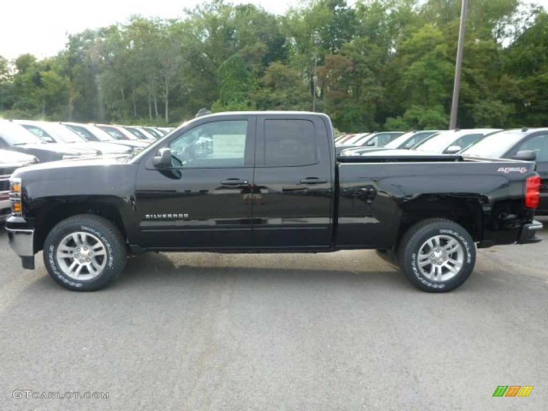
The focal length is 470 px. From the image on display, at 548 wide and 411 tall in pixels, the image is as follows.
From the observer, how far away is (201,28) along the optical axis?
71938mm

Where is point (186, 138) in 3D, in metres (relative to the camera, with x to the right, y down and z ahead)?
(-0.95, -0.72, 5.13)

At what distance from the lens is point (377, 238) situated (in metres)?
5.21

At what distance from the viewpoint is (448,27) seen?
52.8m

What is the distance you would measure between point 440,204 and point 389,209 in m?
0.59

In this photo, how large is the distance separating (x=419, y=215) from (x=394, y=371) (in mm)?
2279

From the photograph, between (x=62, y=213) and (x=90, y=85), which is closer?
(x=62, y=213)

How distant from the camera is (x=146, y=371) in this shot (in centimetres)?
341

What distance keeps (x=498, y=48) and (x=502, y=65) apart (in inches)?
158

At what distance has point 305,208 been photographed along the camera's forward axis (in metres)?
5.09

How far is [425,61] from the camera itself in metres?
49.7

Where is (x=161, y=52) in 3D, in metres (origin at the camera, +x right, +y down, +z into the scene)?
(-15.81, -21.44, 66.56)

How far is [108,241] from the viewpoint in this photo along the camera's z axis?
5.04m

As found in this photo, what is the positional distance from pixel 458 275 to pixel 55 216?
14.7 feet

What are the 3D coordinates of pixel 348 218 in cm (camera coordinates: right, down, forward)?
(80, 14, 512)

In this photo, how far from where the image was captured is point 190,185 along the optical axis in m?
5.00

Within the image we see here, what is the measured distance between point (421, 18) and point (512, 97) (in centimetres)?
1832

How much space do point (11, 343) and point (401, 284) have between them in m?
3.96

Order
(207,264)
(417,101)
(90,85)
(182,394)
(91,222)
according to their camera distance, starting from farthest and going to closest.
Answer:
(90,85) → (417,101) → (207,264) → (91,222) → (182,394)

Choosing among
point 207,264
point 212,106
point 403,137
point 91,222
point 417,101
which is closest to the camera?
point 91,222

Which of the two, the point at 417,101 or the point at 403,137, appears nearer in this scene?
the point at 403,137

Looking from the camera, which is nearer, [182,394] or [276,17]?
[182,394]

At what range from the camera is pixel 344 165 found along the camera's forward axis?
16.7 ft
